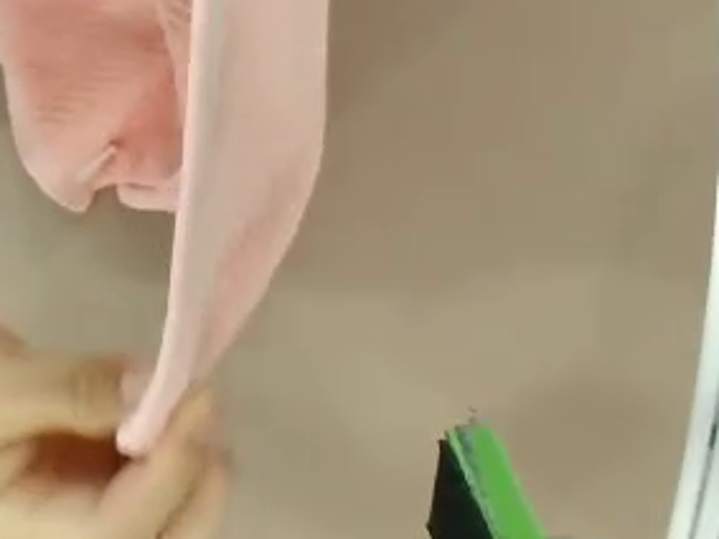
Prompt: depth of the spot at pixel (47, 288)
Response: 69.7 cm

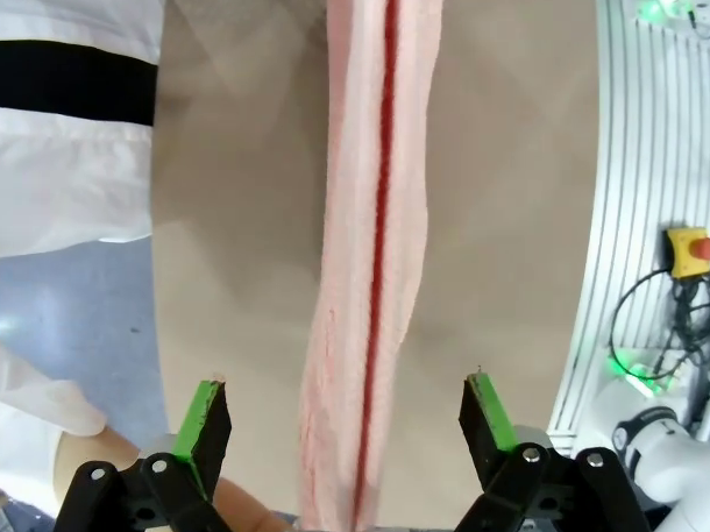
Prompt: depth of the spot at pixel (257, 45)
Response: 48.6 cm

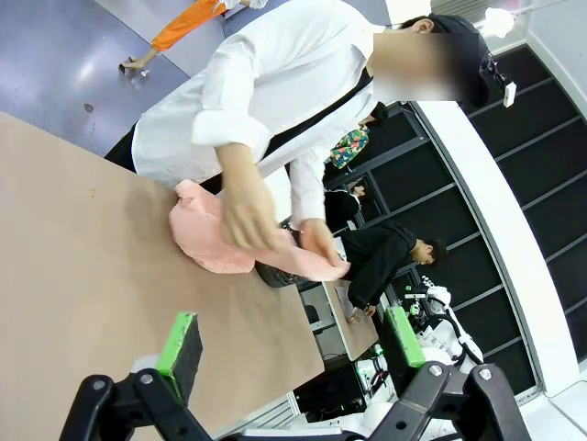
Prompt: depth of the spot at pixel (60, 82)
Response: 159.5 cm

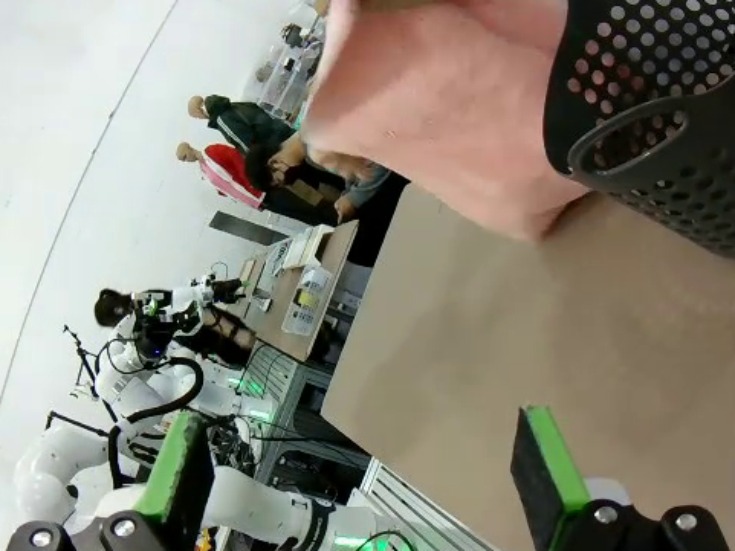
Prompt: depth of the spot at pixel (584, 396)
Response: 56.0 cm

